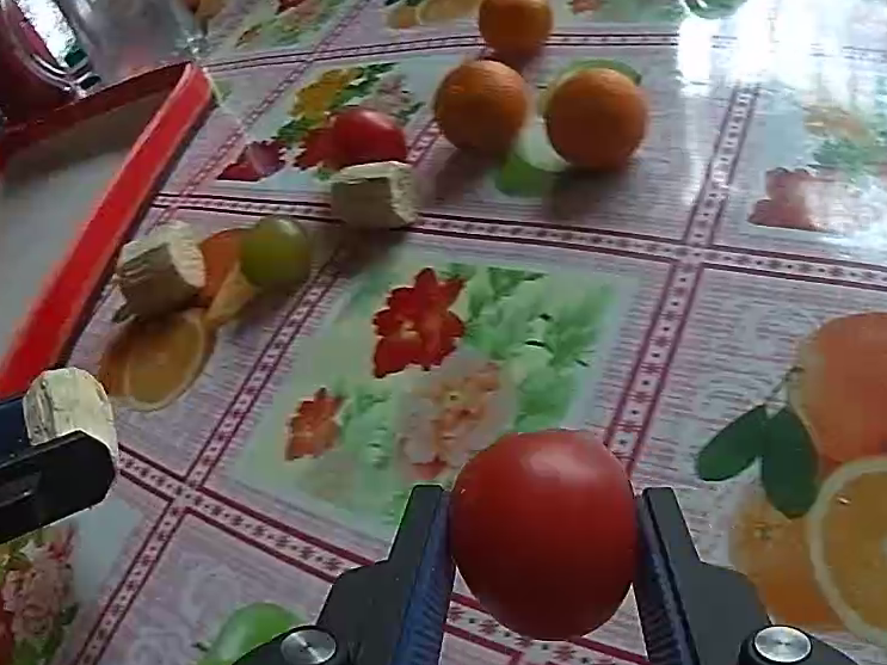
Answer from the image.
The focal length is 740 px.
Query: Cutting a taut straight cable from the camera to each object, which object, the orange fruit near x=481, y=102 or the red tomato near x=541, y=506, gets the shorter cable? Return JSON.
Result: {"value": "the red tomato"}
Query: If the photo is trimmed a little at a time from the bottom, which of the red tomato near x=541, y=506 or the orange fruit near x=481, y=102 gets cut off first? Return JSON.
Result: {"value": "the red tomato"}
